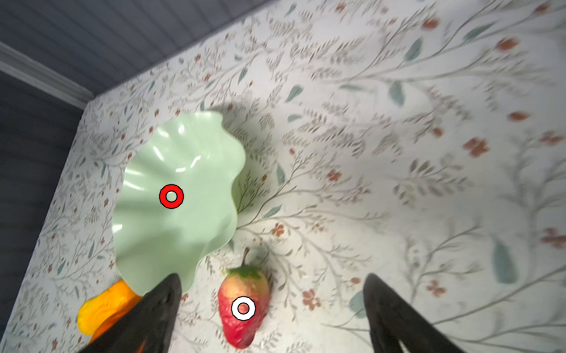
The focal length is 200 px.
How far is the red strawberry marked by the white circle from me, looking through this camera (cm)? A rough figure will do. 19
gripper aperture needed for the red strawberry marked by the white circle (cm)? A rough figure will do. 5
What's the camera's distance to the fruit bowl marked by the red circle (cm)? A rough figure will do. 33
